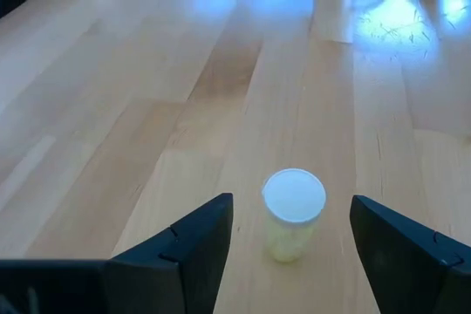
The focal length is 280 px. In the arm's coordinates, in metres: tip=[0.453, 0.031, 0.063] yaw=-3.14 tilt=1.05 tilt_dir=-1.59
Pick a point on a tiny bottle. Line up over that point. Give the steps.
Tiny bottle: pixel (293, 214)
Spot straight below the gripper: (291, 218)
Gap right in the picture ≈ 0.000 m
Gap up in the picture ≈ 0.001 m
Picture right, in the arm's axes = (cos(yaw), sin(yaw)) = (cos(-3.14), sin(-3.14)) = (-1.000, -0.002)
Picture up, in the arm's axes = (-sin(yaw), cos(yaw)) = (0.002, -1.000)
Move = gap right · picture right + gap up · picture up = 0.000 · (-1.000, -0.002) + 0.001 · (0.002, -1.000) = (0.000, -0.001) m
New position = tip + move = (0.453, 0.031) + (0.000, -0.001) = (0.453, 0.030) m
Length of the move = √(0.000² + (-0.001)²) = 0.001 m
Lined up before moving (within 0.02 m)? 0.001 < 0.02, so yes
